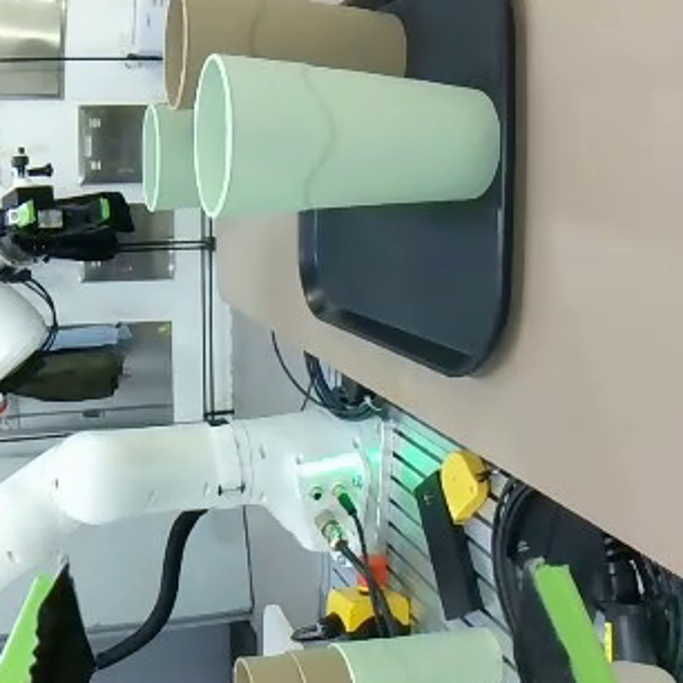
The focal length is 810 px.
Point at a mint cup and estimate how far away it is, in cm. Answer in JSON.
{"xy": [291, 135], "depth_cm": 38.8}
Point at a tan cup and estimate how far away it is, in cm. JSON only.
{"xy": [206, 18], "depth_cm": 47.7}
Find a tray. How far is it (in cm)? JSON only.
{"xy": [420, 280], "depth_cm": 53.8}
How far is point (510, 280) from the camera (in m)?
0.429
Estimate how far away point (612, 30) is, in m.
0.337
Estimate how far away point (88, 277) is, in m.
4.282
